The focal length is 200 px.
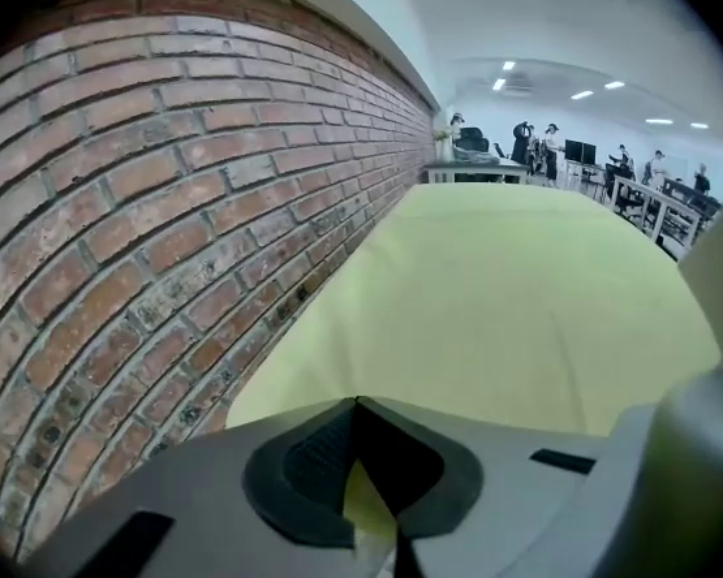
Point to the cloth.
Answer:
(503, 294)

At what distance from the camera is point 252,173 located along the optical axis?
1.058ft

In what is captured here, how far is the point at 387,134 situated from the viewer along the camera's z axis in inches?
34.41

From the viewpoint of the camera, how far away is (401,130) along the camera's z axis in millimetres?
1071

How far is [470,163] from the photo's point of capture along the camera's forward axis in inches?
52.04

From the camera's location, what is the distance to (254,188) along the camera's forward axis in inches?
13.17

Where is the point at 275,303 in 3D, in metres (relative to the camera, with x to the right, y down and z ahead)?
(-0.193, 0.032, 0.416)

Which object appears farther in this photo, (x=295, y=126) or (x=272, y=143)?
(x=295, y=126)

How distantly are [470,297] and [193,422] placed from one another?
474 millimetres

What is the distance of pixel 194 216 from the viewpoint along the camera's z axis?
0.244 meters

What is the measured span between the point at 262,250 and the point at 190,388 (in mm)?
294

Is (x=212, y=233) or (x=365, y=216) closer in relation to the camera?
(x=212, y=233)

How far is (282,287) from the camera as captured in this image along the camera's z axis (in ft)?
1.403

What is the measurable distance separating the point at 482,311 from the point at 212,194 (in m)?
0.413

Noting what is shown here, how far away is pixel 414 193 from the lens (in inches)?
21.74

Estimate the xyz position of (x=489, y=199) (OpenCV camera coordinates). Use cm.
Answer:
(30.8, -22.0, 40.9)

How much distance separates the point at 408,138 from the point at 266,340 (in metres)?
1.525
